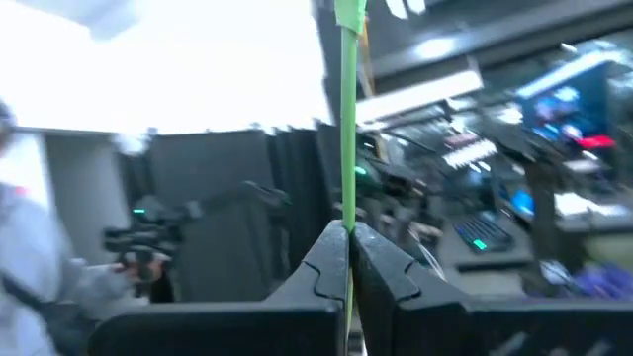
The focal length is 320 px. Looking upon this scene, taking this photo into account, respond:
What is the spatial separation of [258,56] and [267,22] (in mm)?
399

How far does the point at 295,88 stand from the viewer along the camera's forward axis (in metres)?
3.297

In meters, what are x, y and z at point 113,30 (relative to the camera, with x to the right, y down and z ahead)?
(-2.061, -1.452, 3.101)

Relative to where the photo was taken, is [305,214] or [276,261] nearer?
[276,261]

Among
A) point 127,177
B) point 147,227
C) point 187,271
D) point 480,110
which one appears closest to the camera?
point 147,227

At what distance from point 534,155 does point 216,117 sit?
281.9cm

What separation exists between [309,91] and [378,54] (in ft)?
2.904

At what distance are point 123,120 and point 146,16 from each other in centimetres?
105.0

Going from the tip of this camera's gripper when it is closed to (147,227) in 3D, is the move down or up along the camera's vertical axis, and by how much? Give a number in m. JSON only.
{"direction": "down", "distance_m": 0.087}

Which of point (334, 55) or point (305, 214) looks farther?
point (305, 214)

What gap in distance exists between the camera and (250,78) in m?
3.053

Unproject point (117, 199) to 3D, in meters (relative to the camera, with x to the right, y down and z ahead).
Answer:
(-2.060, 0.212, 3.171)

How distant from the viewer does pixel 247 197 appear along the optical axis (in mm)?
795

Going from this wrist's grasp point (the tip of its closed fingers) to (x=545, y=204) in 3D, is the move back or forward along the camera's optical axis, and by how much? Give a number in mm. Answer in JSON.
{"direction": "forward", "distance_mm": 495}

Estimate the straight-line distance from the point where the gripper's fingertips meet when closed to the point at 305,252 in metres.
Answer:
2.821

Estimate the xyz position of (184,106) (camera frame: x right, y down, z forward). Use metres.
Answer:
(-1.324, -0.686, 3.041)

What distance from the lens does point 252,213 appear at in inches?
99.41

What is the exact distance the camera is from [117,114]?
3288 millimetres

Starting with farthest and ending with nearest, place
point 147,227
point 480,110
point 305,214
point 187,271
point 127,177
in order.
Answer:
point 480,110, point 305,214, point 127,177, point 187,271, point 147,227

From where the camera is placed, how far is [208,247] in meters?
2.266

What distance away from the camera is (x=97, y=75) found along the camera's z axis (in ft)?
10.513

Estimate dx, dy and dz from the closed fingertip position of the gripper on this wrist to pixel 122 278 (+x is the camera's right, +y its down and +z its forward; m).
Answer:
(-0.442, 0.197, 0.570)

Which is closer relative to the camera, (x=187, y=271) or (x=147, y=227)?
(x=147, y=227)

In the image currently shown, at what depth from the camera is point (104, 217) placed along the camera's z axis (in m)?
3.080

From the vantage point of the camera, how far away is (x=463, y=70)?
3.366m

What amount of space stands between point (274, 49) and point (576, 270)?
9.976 feet

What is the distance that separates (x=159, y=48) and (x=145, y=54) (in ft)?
0.567
